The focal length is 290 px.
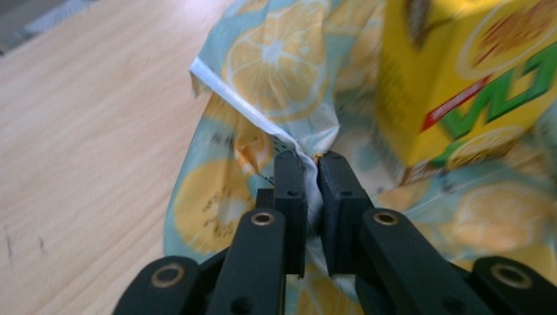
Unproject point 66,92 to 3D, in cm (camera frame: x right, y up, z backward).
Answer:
(-21.3, 6.5, -28.3)

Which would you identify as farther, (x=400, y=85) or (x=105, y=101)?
(x=105, y=101)

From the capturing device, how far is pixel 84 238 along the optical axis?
0.191 m

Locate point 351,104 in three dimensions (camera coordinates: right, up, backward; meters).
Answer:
(0.048, 0.035, -0.188)

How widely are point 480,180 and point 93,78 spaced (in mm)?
338

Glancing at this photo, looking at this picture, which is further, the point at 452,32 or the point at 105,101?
the point at 105,101

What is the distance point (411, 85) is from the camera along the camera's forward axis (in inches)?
4.43

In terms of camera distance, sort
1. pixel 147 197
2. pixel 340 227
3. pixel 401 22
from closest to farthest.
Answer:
pixel 340 227, pixel 401 22, pixel 147 197

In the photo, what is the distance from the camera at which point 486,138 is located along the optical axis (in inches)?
5.37

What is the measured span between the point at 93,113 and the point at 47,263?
0.131 m

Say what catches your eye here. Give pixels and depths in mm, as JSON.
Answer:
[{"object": "carton", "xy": [473, 72], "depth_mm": 97}]

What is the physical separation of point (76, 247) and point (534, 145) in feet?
0.932

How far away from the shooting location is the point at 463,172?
0.157 metres

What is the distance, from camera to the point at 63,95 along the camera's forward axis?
0.926 feet

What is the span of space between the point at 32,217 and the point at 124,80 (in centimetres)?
13.9

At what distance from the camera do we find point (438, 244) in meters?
0.142

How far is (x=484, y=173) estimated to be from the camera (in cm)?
15.4

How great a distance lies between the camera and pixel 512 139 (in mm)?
143
